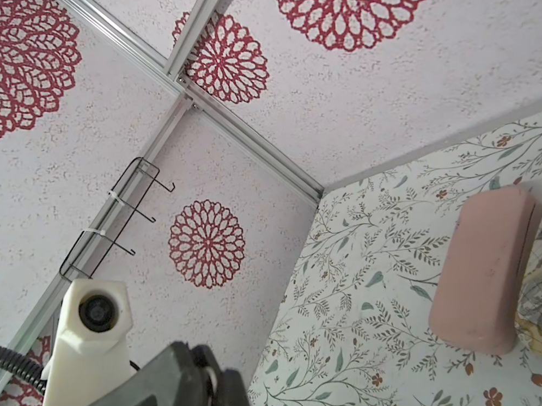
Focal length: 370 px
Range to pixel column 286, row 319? I'd estimate 68.2 centimeters.
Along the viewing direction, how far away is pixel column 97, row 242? It's 61.3 centimeters away.
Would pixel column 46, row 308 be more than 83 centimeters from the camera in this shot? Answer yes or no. No
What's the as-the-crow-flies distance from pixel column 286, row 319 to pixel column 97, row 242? Somewhere around 36.2 centimeters.
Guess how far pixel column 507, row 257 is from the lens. Its depth is about 39.0 centimeters.
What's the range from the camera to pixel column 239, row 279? It's 77.6 centimeters away.
